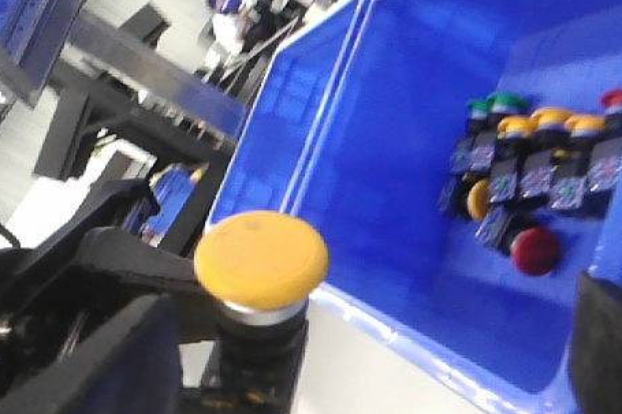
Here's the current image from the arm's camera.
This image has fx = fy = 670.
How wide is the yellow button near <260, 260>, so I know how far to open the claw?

38 millimetres

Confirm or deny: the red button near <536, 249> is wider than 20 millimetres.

yes

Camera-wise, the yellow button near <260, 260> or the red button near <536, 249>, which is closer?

the yellow button

